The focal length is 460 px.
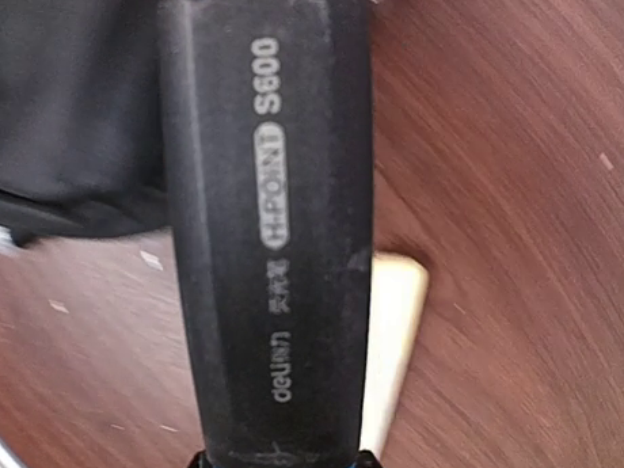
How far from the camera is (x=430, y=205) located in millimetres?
206

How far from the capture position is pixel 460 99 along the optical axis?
199 millimetres

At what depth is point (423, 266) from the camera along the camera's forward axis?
0.210 metres

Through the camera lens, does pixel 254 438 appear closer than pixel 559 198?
Yes

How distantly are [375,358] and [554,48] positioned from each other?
17.3 cm

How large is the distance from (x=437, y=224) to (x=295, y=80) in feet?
0.569

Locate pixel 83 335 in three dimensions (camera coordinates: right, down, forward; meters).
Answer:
(-0.122, 0.056, 0.222)

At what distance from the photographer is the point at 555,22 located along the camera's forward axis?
0.628 ft

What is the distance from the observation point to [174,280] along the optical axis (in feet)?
0.708

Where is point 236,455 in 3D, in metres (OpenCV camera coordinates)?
(-0.011, 0.034, 0.064)

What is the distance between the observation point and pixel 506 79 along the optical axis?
0.646 feet

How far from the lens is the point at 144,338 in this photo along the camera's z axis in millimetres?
221

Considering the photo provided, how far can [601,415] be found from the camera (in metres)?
0.217

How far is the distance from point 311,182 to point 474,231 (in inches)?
6.92

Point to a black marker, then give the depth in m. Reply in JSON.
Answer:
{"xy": [265, 215], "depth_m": 0.049}

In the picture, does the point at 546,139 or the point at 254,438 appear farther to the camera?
the point at 546,139

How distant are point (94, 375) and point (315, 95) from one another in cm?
23.5
